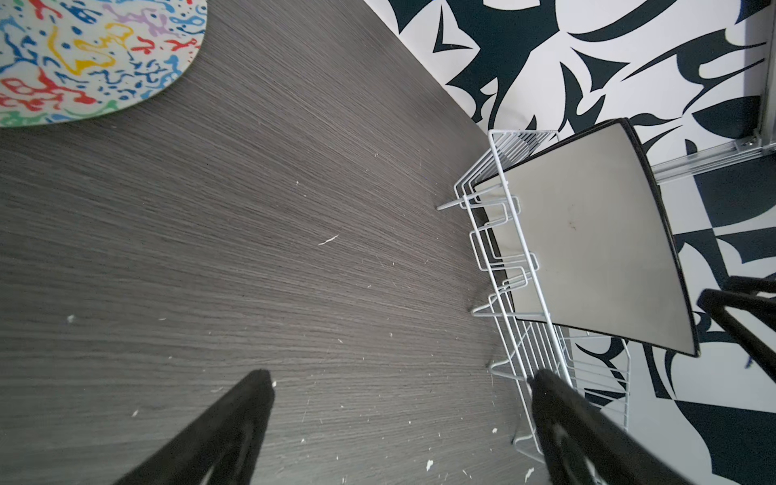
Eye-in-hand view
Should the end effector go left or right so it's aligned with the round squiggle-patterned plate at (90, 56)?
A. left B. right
A. left
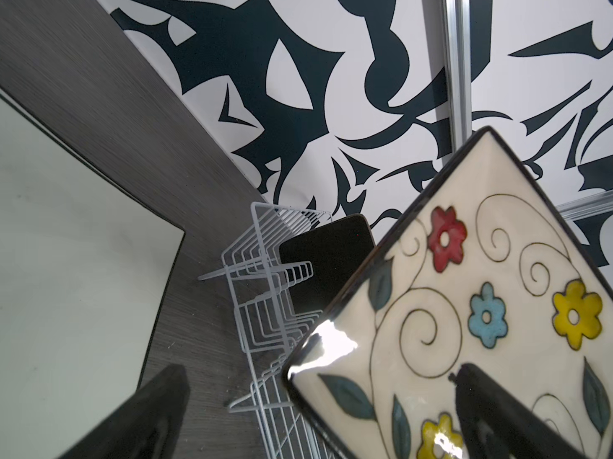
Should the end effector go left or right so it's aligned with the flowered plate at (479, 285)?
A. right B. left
A. right
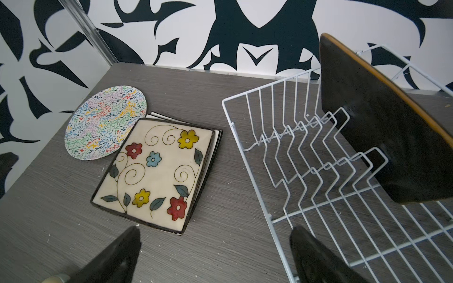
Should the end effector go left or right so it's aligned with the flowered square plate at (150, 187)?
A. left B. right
A. left
